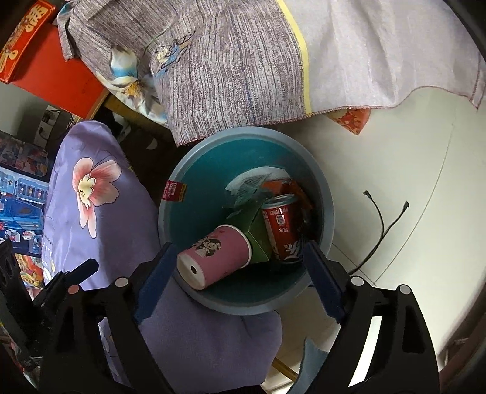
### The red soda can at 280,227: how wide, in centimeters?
Around 5 cm, I'd say.

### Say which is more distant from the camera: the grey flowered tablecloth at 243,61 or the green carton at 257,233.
the green carton

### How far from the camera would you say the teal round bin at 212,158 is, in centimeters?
Roughly 28 cm.

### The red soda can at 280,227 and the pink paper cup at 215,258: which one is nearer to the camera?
It's the pink paper cup.

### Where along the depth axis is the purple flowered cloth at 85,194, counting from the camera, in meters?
0.23 m or so.

